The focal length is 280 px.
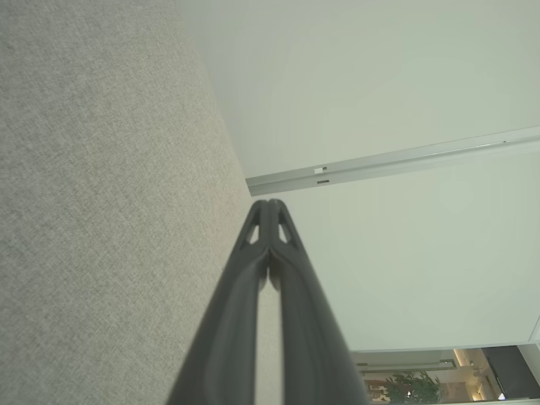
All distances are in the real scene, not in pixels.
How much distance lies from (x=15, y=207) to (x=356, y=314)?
4.190 feet

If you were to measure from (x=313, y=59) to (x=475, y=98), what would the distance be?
40.4 cm

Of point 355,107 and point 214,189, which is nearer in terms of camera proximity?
point 214,189

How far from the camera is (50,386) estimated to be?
13.4cm

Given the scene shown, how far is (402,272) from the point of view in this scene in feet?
3.379

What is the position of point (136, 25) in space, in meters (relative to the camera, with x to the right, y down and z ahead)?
(-0.121, -0.162, 0.235)

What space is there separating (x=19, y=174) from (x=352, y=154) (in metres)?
0.744

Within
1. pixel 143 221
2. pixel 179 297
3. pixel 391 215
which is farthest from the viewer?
pixel 391 215

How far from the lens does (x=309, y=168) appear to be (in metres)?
0.806

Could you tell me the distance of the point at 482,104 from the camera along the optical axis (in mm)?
663

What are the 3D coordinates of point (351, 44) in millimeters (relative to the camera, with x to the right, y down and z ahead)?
(184, -358, 607)

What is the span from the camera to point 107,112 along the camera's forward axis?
0.187 metres

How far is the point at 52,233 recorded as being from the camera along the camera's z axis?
0.466ft

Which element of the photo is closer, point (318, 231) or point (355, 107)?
point (355, 107)

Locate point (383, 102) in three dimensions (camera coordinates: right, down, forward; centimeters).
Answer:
(28.3, -24.9, 67.8)

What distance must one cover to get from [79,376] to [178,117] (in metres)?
0.229

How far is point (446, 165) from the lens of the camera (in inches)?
30.41

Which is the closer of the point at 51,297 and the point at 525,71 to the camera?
the point at 51,297

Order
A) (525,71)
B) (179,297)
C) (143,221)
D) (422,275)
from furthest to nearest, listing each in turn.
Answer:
1. (422,275)
2. (525,71)
3. (179,297)
4. (143,221)

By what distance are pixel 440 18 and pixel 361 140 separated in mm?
307

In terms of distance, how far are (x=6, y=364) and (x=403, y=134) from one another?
0.811 m

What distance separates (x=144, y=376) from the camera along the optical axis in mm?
192

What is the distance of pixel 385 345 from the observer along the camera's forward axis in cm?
130.8
